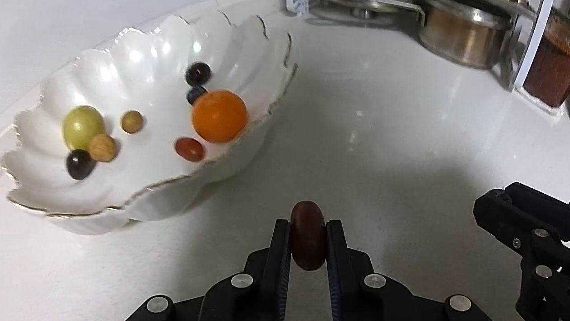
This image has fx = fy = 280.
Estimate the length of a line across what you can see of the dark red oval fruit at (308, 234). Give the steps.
Real size ~ 3.2 cm
Edges: (308, 200), (308, 271)
Size in the image = 271 - 200 = 71 px
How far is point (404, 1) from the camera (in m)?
0.361
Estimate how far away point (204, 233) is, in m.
0.177
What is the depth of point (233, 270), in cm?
16.0
